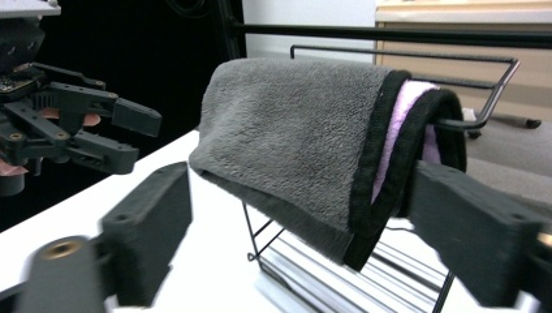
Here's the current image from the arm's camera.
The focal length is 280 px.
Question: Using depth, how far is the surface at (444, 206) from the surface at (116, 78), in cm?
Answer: 151.4 centimeters

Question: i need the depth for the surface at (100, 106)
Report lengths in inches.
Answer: 9.9 inches

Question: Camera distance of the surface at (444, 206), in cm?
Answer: 7.7 centimeters

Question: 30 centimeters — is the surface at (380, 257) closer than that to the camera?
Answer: Nope

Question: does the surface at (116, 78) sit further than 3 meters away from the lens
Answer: Nope

